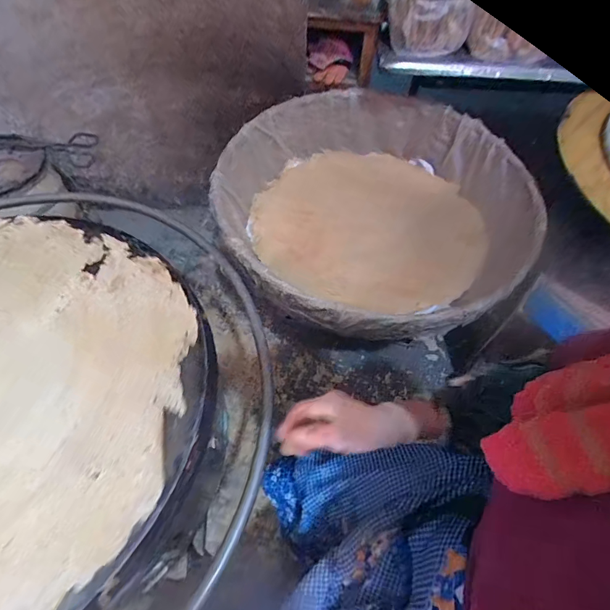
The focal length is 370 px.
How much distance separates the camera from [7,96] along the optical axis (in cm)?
113.2

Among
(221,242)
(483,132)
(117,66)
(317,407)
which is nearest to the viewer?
(317,407)

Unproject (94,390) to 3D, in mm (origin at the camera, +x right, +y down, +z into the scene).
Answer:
(-293, 119, 515)

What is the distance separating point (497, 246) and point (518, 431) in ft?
2.368

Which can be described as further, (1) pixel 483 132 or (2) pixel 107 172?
(2) pixel 107 172

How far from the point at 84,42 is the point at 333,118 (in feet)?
2.328

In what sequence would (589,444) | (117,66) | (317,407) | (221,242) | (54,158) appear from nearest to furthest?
(589,444) → (317,407) → (221,242) → (117,66) → (54,158)

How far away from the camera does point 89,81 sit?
1092 mm

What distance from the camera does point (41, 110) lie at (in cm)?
116.9

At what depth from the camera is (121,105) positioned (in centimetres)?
115.0

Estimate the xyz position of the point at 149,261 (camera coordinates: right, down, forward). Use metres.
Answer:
(-0.262, -0.073, 0.625)

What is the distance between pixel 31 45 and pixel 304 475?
4.290 ft

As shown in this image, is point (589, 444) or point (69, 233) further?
point (69, 233)

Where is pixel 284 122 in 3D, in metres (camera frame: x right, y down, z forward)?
(-0.056, -0.513, 1.044)

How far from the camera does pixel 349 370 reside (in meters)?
1.111

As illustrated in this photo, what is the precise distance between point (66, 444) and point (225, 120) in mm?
1053

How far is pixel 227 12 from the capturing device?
94.3 centimetres

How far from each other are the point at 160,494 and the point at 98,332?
0.259 m

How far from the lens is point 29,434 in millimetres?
482

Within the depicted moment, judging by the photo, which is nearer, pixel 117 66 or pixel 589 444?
pixel 589 444

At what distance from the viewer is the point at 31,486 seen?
0.451 m

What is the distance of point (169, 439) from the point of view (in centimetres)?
48.1

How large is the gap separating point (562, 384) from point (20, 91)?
1.524 meters
